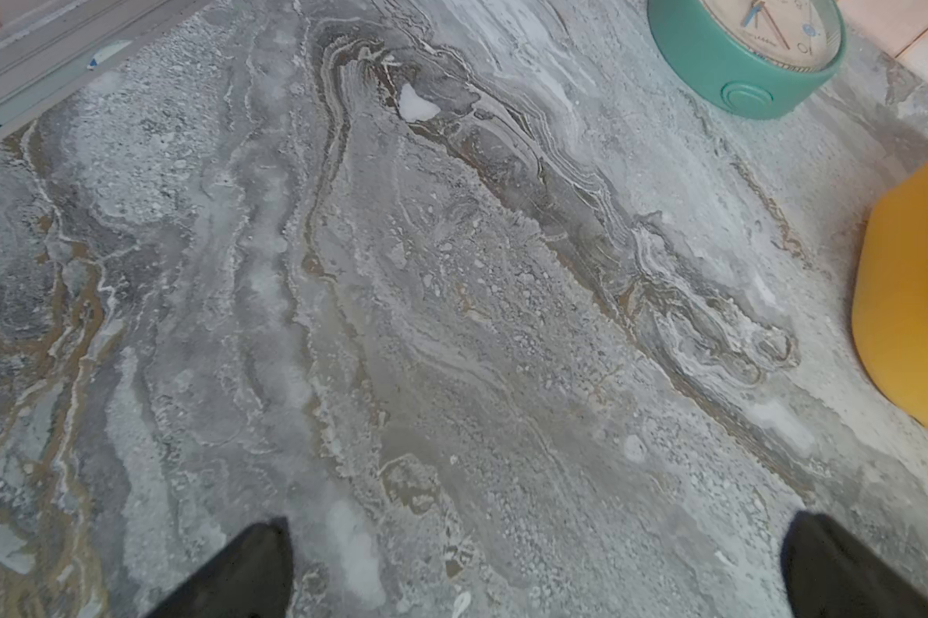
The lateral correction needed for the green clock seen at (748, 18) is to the right.
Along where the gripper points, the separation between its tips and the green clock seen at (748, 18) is 276 mm.
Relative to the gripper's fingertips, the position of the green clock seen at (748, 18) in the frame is higher.
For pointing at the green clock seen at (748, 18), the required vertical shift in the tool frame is up.
